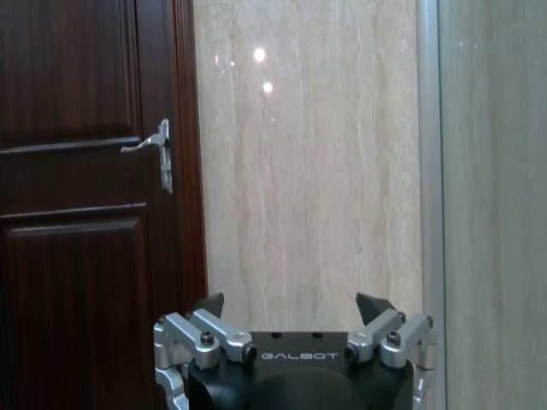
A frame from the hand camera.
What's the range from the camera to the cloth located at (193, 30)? I don't see any cloth in this image.
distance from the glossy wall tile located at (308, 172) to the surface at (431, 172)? 0.268m
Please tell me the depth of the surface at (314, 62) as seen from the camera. 0.637m
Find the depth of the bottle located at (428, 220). The camera can't see the bottle from here.
